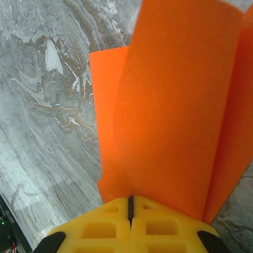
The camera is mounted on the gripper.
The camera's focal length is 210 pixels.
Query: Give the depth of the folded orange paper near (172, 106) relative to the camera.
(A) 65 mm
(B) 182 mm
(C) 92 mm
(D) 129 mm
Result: A
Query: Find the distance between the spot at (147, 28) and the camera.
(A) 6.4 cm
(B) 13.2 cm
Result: A
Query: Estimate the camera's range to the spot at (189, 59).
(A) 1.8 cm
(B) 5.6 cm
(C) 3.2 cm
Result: B
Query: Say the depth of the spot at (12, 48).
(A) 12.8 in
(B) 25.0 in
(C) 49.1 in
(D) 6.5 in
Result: D
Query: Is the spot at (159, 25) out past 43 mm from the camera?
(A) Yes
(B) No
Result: A
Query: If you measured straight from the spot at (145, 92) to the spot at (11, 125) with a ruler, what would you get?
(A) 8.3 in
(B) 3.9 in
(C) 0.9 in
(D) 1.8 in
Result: A
